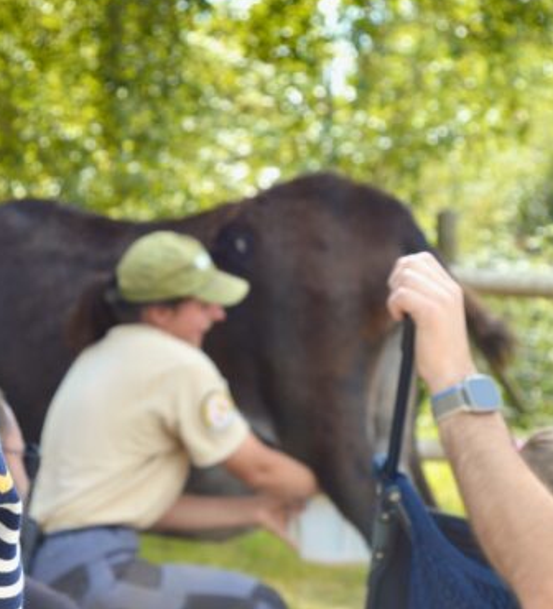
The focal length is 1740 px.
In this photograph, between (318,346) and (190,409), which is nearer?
(190,409)

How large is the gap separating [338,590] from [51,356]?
183cm

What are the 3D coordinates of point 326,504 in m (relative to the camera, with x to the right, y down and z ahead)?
(0.19, 0.74, 6.40)

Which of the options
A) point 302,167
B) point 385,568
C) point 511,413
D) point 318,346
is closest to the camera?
point 385,568

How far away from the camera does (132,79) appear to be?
814 centimetres

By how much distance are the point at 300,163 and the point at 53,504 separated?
888 cm

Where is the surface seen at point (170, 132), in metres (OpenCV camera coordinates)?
(-0.51, -0.83, 8.42)

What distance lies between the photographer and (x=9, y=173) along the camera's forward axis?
9.01 m

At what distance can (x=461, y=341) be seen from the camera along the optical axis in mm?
2307

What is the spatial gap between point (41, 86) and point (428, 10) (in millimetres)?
3174

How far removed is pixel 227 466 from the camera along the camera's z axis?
16.4 feet

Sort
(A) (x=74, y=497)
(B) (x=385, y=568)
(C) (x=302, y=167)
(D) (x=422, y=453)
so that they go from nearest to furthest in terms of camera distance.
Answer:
(B) (x=385, y=568)
(A) (x=74, y=497)
(D) (x=422, y=453)
(C) (x=302, y=167)

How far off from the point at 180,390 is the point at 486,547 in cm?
259

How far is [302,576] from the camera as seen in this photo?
7929mm

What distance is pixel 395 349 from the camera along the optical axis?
21.5ft

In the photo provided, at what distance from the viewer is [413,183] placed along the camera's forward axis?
13.5 meters

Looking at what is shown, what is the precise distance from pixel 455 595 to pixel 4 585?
0.81 metres

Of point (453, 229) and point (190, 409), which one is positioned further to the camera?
point (453, 229)

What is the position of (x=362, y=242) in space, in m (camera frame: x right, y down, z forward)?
(0.32, -0.23, 6.43)

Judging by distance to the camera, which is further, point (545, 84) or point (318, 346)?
point (545, 84)

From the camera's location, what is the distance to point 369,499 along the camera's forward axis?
6.26 metres

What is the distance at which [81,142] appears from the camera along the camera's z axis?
8.98 meters

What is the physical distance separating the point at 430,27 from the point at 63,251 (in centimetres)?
706
